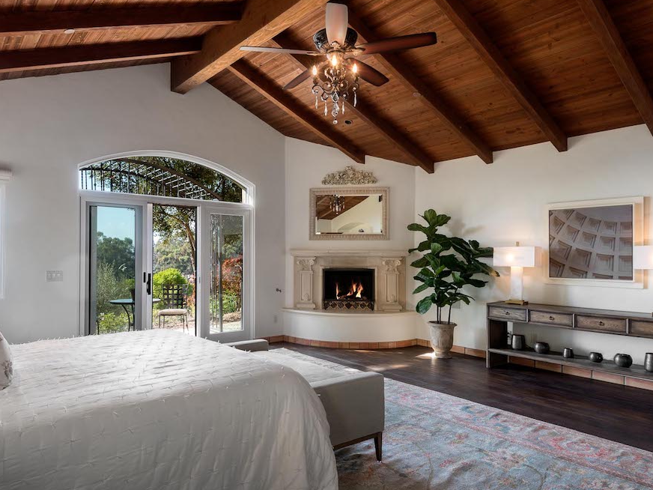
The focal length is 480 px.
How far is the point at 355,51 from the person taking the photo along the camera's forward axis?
3.23 meters

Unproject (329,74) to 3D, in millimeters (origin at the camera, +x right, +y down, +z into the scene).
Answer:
(6, -1146, 3245)

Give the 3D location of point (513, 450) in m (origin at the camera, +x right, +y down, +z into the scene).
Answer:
(1.21, 1.35, 3.24)

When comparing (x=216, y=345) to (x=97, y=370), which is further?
(x=216, y=345)

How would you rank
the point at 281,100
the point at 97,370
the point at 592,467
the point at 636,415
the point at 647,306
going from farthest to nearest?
the point at 281,100 > the point at 647,306 > the point at 636,415 > the point at 592,467 > the point at 97,370

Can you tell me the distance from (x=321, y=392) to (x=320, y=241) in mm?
4390

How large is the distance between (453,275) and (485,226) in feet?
2.60

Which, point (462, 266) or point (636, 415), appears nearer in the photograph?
point (636, 415)

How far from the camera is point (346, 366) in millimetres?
5395

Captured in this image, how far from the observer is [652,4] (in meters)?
3.86

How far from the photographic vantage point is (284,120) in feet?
22.0

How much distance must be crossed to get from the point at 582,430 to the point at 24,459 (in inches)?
145

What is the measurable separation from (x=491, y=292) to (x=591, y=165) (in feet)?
5.98

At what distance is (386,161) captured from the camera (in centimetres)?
697

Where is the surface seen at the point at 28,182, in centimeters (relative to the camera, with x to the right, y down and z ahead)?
(-314, -66, 474)

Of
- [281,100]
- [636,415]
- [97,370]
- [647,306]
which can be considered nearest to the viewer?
[97,370]

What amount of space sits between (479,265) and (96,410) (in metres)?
5.06

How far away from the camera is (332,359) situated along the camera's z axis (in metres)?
5.82

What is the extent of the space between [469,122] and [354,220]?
2.07 metres

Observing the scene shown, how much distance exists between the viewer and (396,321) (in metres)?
6.77

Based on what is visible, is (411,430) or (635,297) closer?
(411,430)

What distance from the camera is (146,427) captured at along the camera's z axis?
5.98 ft

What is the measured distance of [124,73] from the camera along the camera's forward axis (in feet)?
18.0
